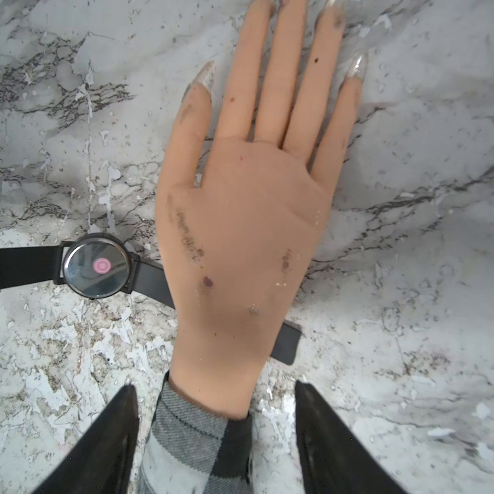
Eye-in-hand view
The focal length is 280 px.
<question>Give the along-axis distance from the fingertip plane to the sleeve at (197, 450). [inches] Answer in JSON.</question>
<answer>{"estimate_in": 0.4}</answer>
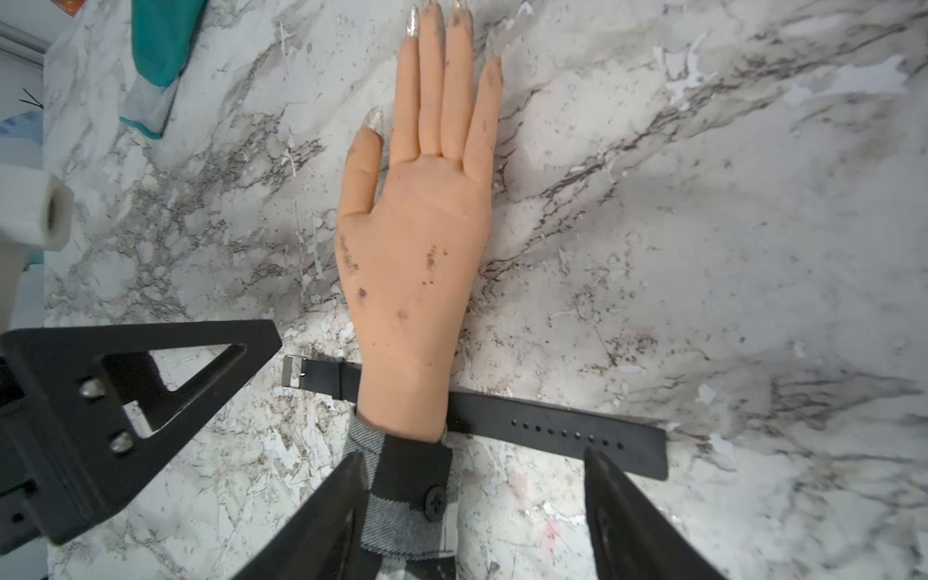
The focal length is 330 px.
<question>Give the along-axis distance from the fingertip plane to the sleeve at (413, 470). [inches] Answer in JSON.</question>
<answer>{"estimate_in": 1.2}</answer>
